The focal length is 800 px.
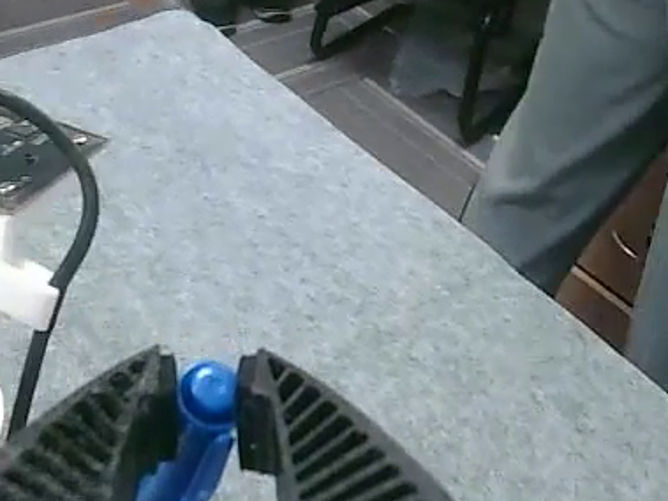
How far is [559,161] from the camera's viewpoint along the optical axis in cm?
87.9

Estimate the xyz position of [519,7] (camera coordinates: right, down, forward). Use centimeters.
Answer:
(42.1, -55.5, 187.4)

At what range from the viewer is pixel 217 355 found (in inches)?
18.71

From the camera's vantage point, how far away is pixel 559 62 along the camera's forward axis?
0.83 meters

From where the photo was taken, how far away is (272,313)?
0.51 m

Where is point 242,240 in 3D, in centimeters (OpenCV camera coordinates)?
(-6.2, -0.7, 54.1)

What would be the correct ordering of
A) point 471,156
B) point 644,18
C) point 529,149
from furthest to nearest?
point 471,156, point 529,149, point 644,18

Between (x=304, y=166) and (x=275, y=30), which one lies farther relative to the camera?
(x=275, y=30)

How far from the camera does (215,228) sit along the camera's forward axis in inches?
21.42

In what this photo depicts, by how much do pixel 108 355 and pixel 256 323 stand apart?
0.09 meters

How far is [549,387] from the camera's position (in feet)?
1.66

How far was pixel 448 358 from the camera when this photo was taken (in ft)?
1.66

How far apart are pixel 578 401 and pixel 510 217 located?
1.577 feet

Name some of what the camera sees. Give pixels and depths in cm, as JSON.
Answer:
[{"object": "blue pen", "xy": [198, 404], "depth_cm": 12.8}]

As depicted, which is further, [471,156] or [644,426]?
[471,156]

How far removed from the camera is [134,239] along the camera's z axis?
1.720 feet

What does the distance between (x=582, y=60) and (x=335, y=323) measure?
446 mm

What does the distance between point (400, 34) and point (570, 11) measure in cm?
123.8
